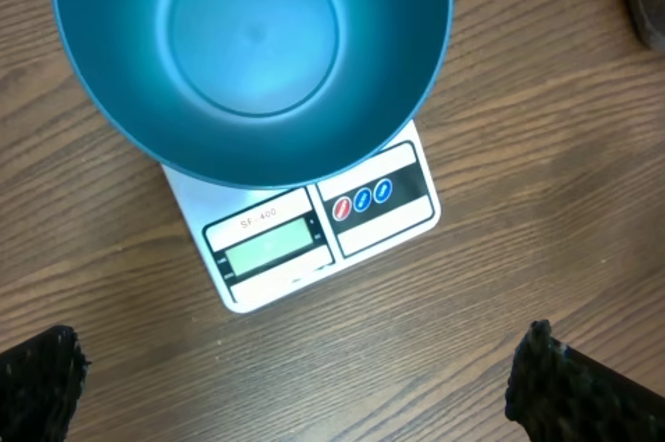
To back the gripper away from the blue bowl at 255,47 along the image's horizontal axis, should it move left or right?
right
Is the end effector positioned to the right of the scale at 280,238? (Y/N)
Y
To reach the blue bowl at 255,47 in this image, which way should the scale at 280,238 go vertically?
up
